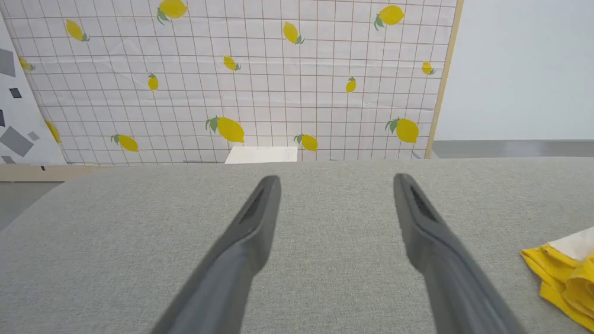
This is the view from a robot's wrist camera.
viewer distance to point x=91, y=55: 85.6 centimeters
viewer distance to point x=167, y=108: 93.5 centimeters
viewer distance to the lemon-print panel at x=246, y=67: 86.2 centimeters
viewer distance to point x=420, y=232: 7.8 centimeters
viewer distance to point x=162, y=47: 84.0 centimeters
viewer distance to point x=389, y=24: 78.9 centimeters
